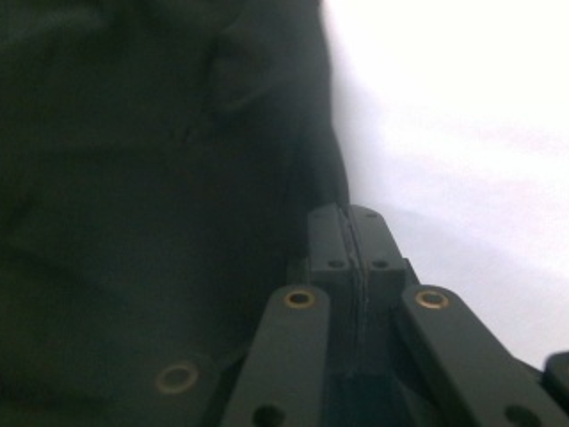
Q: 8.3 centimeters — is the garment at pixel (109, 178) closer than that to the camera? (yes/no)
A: no
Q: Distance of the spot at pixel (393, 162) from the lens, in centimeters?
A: It's 13.9 centimeters away.
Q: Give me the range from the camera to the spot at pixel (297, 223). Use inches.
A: 5.6 inches from the camera.
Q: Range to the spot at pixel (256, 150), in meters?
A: It's about 0.165 meters away.
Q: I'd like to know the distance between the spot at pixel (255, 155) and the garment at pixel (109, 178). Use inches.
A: It's about 2.7 inches.
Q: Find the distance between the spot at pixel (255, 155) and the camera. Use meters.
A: Around 0.165 meters.
